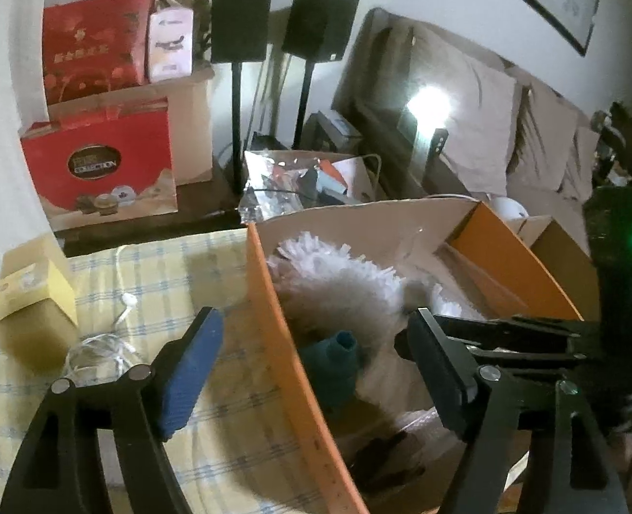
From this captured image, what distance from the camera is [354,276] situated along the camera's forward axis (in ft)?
0.856

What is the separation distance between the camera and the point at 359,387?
21.4cm

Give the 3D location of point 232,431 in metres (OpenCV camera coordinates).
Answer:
(-0.066, 0.141, 0.206)

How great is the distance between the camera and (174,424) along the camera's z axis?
0.222 feet

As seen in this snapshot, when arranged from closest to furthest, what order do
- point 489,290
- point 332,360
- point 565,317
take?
1. point 332,360
2. point 565,317
3. point 489,290

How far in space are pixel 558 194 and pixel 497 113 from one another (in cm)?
77.5

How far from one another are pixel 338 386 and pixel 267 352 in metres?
0.074

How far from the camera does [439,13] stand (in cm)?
80.9

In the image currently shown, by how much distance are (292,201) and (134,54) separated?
0.466 m

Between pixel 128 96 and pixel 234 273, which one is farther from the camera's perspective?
pixel 128 96

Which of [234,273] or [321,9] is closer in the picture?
[234,273]

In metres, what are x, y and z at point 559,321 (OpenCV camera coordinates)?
(0.155, 0.045, 0.142)

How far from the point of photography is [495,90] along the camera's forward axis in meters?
0.851

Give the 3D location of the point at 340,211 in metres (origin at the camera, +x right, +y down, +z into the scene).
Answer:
(0.023, -0.042, 0.273)

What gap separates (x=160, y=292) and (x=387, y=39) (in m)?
1.008

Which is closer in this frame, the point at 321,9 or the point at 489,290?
the point at 489,290

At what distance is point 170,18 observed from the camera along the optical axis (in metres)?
0.404

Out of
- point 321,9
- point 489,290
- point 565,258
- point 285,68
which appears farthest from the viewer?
point 285,68

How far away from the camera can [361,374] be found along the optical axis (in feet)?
0.710

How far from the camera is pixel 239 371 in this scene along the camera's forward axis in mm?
243

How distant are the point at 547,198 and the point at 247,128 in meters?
1.413

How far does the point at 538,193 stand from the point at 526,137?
291 millimetres

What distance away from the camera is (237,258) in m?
0.327
